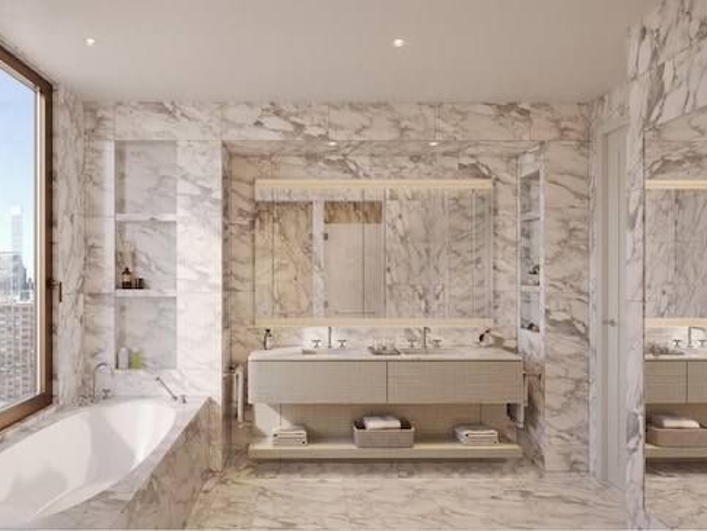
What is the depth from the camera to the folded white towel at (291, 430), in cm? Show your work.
Edge pixels: (272, 432), (306, 430)
Physical span across the line of sight ≈ 24.1 cm
Apparent span = √((306 − 272)² + (432 − 430)²) = 34 px
Focal length ≈ 610 px
Depth = focal length × physical span ÷ apparent span = 610 × 24.1 ÷ 34 = 432.4 cm
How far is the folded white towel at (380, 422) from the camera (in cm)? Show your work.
Edge pixels: (362, 422), (401, 422)
Physical span across the line of sight ≈ 26.9 cm
Apparent span = 401 − 362 = 39 px
Depth = focal length × physical span ÷ apparent span = 610 × 26.9 ÷ 39 = 420.7 cm
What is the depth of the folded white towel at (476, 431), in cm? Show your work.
Edge pixels: (454, 430), (496, 430)
Physical span across the line of sight ≈ 29.8 cm
Apparent span = 496 − 454 = 42 px
Depth = focal length × physical span ÷ apparent span = 610 × 29.8 ÷ 42 = 432.8 cm
